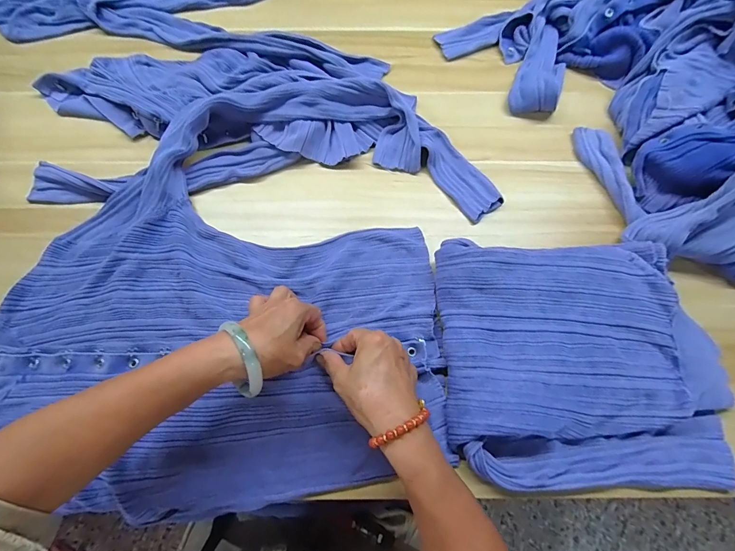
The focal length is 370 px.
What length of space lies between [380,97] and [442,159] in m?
0.123

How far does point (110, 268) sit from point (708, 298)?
749 millimetres

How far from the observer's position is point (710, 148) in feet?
1.545

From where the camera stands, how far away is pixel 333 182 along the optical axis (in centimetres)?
50.9

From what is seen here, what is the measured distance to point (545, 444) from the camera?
397 mm

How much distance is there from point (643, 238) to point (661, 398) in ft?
0.637

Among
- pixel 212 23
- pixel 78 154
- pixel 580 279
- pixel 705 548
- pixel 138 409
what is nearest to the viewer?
pixel 138 409

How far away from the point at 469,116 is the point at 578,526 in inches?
42.00

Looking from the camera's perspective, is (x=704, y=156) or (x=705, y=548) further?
(x=705, y=548)

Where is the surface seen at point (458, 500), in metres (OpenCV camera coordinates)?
(0.071, 0.181, 0.309)

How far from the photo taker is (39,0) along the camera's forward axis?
0.555 metres

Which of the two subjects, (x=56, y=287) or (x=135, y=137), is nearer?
(x=56, y=287)

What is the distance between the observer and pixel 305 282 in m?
0.440

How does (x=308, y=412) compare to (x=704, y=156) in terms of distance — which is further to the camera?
(x=704, y=156)

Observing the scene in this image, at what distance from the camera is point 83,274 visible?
0.423m

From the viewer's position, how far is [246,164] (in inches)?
19.31

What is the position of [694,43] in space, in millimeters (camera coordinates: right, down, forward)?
(464, -333, 551)

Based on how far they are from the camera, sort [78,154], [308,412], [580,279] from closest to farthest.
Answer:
[308,412]
[580,279]
[78,154]

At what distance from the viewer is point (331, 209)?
1.630 feet

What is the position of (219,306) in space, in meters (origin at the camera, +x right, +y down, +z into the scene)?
(-0.177, 0.036, 0.423)

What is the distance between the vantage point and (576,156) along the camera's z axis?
54.6 centimetres

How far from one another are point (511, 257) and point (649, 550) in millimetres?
1070

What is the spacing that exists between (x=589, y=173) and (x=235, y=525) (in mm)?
672
